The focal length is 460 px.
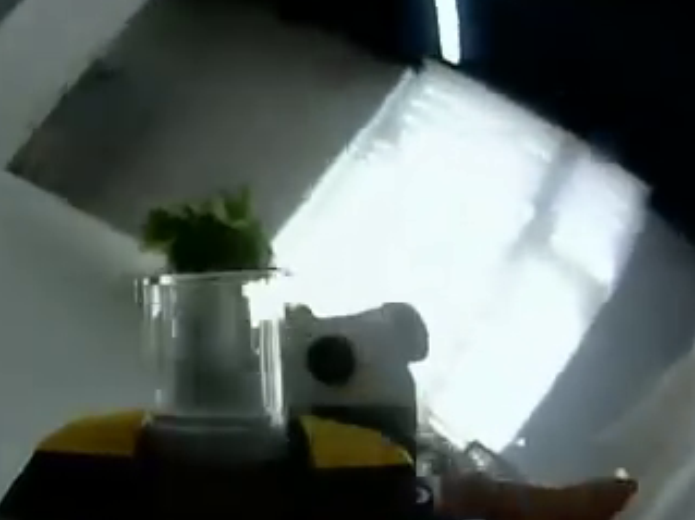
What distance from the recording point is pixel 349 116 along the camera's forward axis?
270.4cm

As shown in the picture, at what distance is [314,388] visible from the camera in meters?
0.210

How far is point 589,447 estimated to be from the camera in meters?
1.980

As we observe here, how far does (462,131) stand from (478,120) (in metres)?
0.124

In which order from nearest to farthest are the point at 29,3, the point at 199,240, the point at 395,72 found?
the point at 199,240 → the point at 29,3 → the point at 395,72

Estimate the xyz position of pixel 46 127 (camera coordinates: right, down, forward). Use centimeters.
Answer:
(-239.6, -106.2, 303.8)

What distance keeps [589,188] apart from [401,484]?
270.3cm

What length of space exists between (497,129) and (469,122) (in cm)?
17.6

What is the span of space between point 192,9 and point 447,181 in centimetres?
244.1

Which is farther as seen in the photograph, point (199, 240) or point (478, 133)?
point (478, 133)

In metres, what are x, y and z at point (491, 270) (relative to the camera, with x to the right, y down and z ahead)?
(0.760, 0.069, 2.346)

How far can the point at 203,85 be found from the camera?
9.560 feet

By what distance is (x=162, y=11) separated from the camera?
3.200 metres

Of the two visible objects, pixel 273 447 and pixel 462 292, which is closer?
pixel 273 447

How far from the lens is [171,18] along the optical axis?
3.162 meters

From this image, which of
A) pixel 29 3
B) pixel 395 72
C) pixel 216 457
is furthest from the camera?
pixel 395 72

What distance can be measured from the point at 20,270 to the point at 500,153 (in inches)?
95.78

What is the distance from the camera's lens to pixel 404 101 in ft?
8.797

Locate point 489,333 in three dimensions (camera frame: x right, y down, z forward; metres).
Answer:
(0.731, 0.379, 2.261)

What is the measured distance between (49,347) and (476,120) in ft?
8.310

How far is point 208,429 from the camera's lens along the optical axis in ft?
0.299

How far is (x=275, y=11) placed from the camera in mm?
3028

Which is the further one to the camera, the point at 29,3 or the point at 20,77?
the point at 20,77
